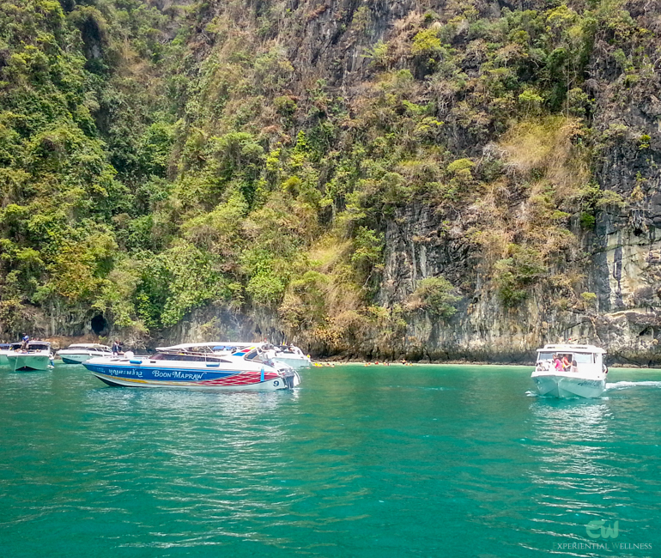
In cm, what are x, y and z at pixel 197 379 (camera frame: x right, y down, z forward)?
(-639, 483, 2702)

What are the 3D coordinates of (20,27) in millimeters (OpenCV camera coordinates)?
(-34367, -27807, 62469)

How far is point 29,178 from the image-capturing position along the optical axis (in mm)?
55875

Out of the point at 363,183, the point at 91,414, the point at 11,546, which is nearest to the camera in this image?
the point at 11,546

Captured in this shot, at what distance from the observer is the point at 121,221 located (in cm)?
6191

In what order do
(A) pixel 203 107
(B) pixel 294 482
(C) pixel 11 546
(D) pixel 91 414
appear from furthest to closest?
(A) pixel 203 107
(D) pixel 91 414
(B) pixel 294 482
(C) pixel 11 546

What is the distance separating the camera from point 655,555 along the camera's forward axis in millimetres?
8102

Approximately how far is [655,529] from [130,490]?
9.19 m

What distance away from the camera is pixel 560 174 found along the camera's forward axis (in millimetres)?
47438

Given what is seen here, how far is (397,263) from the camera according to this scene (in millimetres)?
50125

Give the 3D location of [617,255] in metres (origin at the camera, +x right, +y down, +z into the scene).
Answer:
(22.05, -1.81, 43.31)

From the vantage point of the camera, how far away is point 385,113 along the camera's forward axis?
56188 mm

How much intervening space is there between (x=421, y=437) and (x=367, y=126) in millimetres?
46561

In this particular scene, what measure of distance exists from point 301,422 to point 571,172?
125 feet

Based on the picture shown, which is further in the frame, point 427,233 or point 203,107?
point 203,107

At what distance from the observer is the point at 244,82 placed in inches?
2603

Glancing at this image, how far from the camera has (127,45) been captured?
7675cm

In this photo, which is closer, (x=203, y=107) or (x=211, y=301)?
(x=211, y=301)

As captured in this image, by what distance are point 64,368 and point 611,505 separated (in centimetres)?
4054

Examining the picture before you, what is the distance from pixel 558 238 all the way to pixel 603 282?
477 centimetres

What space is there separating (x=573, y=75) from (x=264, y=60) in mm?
33677

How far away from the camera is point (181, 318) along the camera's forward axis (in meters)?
54.5

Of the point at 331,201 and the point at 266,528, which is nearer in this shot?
the point at 266,528
